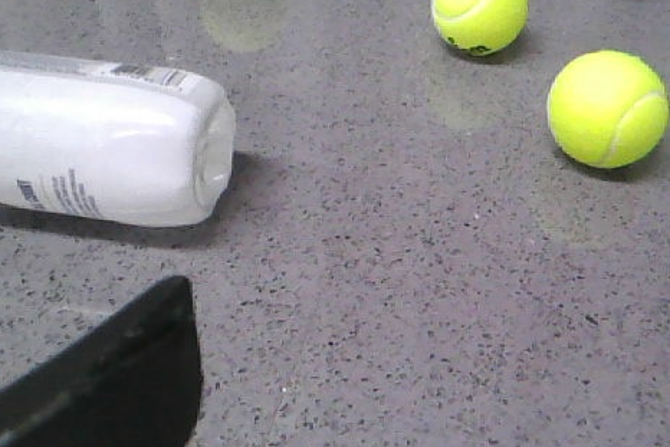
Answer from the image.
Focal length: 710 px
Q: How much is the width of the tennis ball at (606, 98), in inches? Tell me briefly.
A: The physical width of the tennis ball at (606, 98) comes out to 2.6 inches.
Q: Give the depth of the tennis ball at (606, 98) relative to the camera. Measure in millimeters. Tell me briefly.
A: Seen from the camera, the tennis ball at (606, 98) lies at a depth of 382 millimeters.
